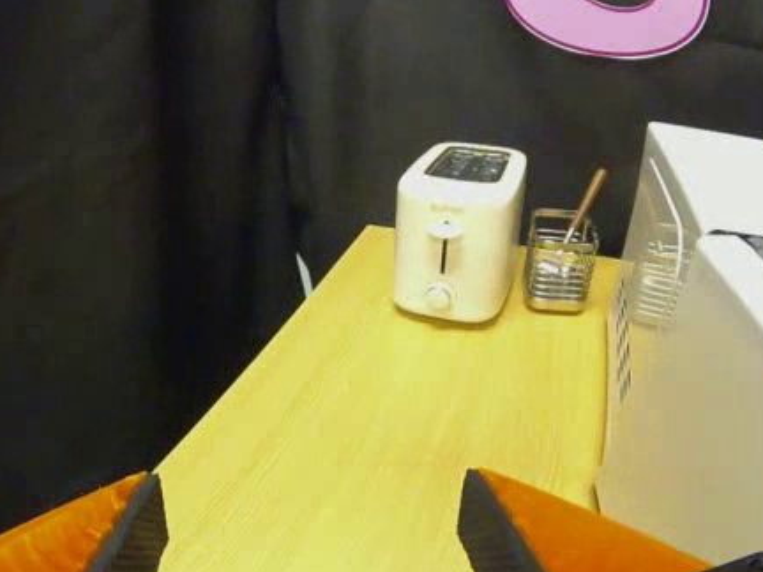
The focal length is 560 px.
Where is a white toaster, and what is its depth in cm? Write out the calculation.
Position in the image: (461, 184)
Opposite edges: (397, 228), (518, 236)
Apparent size = √((518 − 397)² + (236 − 228)²) = 121 px
Actual size ≈ 12.7 cm
Distance from the camera = focal length × actual size / apparent size = 560 × 12.7 / 121 = 58.8 cm
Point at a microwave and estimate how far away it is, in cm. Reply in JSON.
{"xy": [753, 290], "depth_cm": 20.4}
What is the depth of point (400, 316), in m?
0.606
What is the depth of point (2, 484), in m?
0.425
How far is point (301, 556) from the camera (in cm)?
32.1
